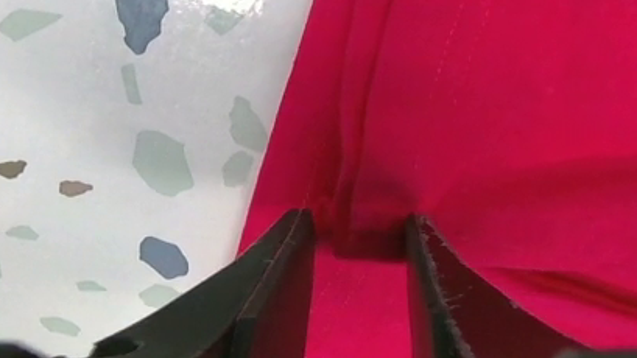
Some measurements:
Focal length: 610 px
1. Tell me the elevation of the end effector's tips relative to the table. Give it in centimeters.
1.6 centimeters
